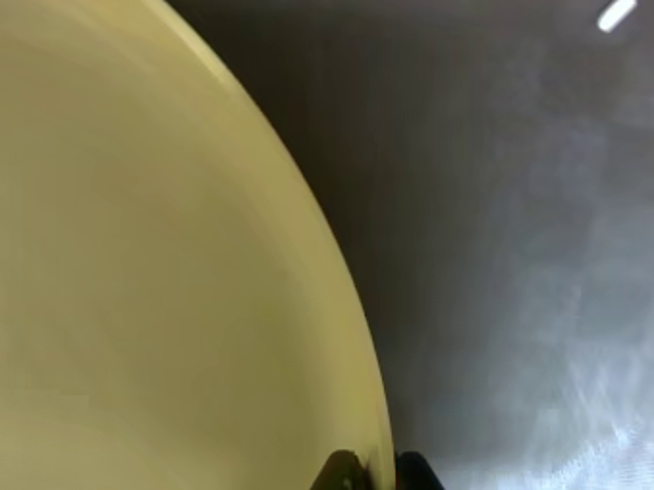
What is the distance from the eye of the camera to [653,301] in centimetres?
10.2

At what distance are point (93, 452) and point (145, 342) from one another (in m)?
0.02

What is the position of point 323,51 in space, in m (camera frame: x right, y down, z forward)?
(0.000, -0.030, 0.099)

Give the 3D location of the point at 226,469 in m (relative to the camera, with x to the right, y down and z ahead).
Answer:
(-0.016, 0.037, 0.103)

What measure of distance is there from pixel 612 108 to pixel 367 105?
0.129 feet

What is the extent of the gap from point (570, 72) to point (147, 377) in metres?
0.08

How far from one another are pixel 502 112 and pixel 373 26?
0.080 feet

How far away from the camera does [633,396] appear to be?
104 mm

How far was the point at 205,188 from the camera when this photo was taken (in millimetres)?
96

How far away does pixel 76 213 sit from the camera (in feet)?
0.32

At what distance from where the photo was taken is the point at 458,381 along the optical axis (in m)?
0.10

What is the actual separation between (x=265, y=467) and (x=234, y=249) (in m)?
0.04

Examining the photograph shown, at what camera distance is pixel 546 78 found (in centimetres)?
9.8

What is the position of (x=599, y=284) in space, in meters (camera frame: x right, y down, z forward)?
(0.046, 0.007, 0.102)

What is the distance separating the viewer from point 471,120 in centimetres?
9.9

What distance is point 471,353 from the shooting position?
0.343ft

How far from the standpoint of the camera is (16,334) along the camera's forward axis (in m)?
0.10

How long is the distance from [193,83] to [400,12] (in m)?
0.03
